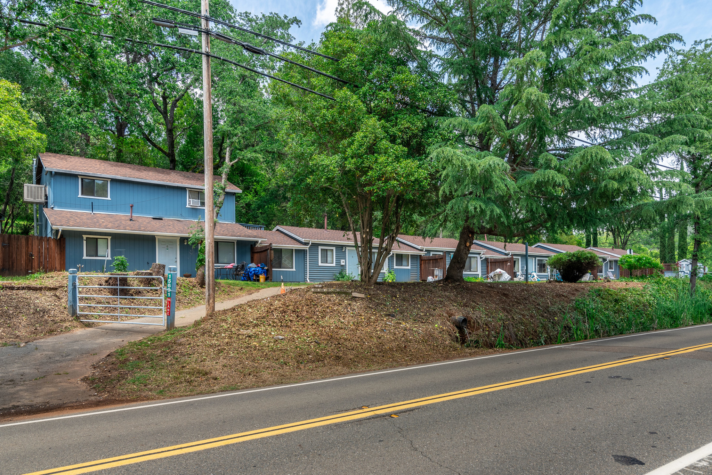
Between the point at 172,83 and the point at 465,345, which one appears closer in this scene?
the point at 465,345

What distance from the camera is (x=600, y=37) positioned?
11398 mm

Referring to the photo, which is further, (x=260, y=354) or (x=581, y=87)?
(x=581, y=87)

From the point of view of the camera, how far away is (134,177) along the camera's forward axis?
24375 millimetres

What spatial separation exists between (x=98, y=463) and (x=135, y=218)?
22143 millimetres

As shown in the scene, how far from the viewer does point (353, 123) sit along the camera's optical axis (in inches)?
480

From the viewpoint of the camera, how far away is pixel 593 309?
15.4m

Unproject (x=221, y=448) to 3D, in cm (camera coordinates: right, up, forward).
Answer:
(-139, -219, 439)

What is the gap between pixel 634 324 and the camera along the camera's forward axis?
1545cm

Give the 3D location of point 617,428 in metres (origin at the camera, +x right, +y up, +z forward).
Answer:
(2.99, -2.19, 4.84)

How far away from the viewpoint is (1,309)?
1178cm

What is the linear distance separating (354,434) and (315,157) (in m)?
8.59

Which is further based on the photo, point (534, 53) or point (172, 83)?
point (172, 83)

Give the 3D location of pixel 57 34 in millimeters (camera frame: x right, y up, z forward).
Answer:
(-5177, 3520, 7344)

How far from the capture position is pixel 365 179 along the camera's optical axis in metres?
11.5

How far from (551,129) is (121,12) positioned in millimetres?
10810

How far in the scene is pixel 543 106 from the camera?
35.1ft

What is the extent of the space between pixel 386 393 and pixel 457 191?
6.33 meters

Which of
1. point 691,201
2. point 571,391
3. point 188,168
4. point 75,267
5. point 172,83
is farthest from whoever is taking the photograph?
point 188,168

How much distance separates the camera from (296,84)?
12.4m

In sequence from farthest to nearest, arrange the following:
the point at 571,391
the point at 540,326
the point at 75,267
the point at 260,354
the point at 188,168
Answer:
the point at 188,168 > the point at 75,267 > the point at 540,326 > the point at 260,354 > the point at 571,391

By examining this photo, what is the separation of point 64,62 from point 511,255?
35970 mm

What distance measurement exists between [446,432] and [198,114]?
108 ft
